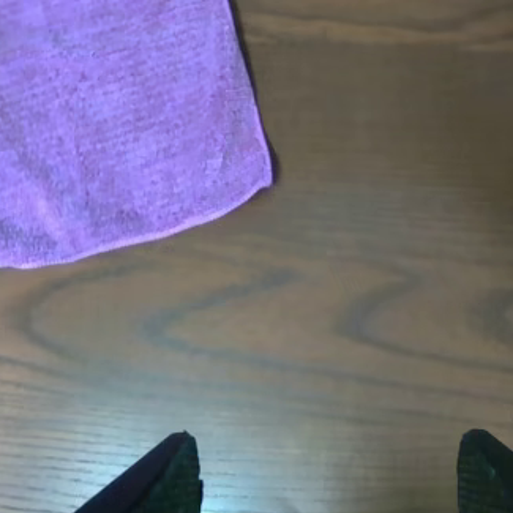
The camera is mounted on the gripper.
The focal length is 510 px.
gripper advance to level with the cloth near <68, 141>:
32.2 cm
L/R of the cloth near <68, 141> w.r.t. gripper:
left
